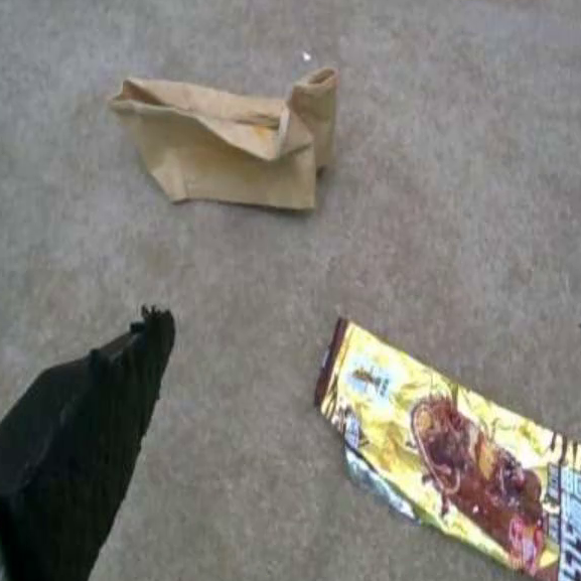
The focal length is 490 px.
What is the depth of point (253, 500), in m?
0.313
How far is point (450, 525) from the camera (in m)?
0.301
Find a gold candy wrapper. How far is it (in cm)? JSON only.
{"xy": [550, 506], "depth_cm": 30.2}
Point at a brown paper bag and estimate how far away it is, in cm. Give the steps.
Pixel: (210, 144)
Edge pixels: (133, 138), (332, 138)
Span in the image = 332 - 133 = 199 px
True span ~ 16.6 cm
Depth = focal length * true span / span in the image = 490 * 16.6 / 199 = 40.9 cm
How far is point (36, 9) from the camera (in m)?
0.555
